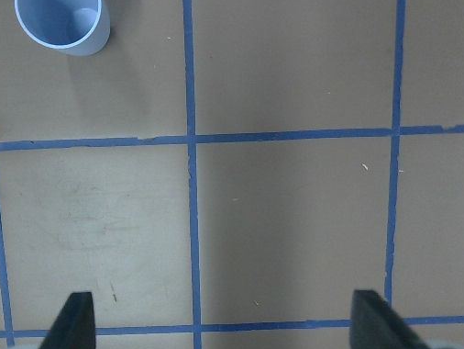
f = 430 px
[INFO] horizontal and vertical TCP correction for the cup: 0.164 metres left / 0.172 metres up
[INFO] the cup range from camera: 0.478 metres
